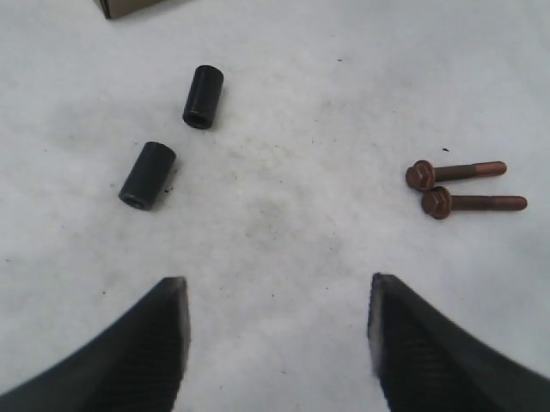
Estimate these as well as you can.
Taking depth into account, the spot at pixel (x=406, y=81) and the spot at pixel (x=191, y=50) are 5.8 inches apart.
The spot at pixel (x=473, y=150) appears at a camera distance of 11.4 inches.
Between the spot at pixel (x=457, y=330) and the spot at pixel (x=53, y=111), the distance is 8.9 inches.
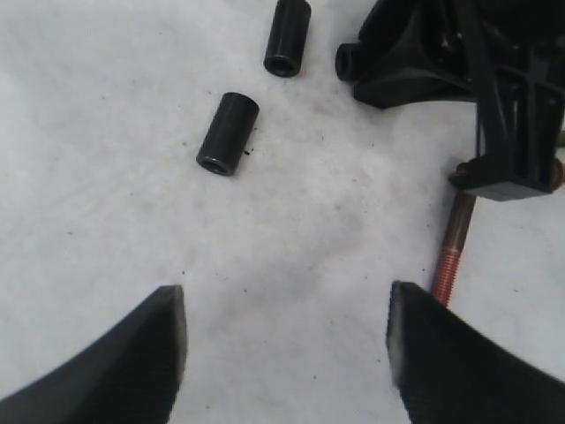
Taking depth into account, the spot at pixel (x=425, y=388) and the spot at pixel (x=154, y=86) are 6.3 inches apart.
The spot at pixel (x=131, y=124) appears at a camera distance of 7.4 inches.
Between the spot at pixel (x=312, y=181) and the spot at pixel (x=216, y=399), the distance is 4.0 inches.
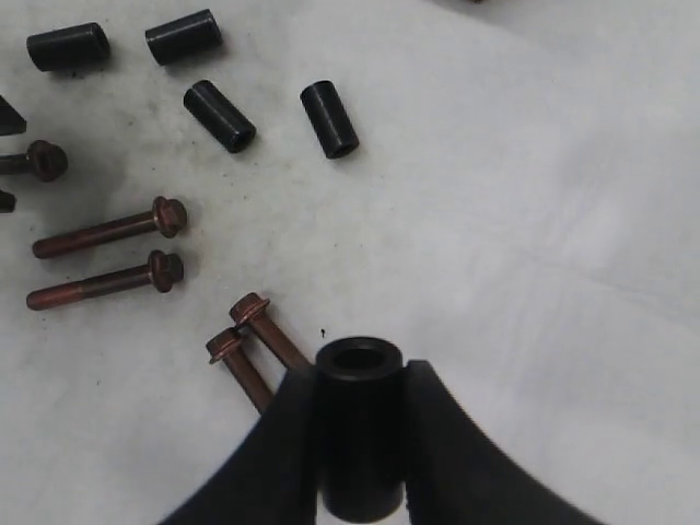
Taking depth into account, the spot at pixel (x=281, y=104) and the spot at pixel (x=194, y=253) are 3.3 inches apart.
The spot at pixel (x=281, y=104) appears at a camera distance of 10.4 inches.
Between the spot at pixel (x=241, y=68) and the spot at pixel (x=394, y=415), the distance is 8.4 inches.
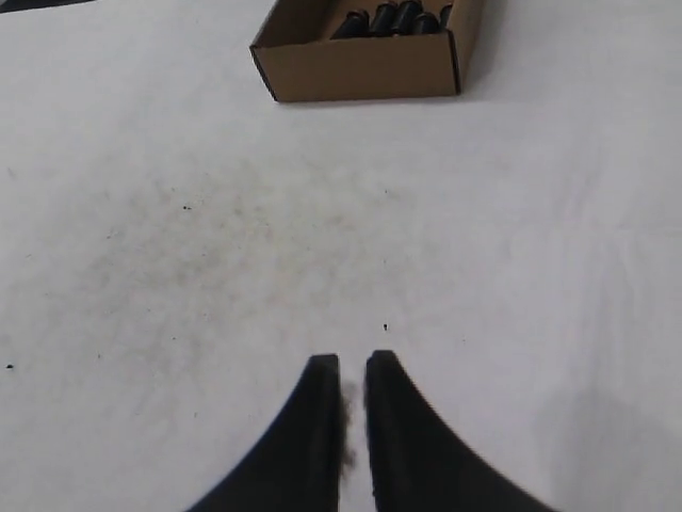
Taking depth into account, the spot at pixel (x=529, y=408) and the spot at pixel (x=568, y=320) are 1.9 inches apart.
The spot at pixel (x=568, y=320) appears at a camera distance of 9.8 inches.
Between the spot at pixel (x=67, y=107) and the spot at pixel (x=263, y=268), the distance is 13.0 inches.
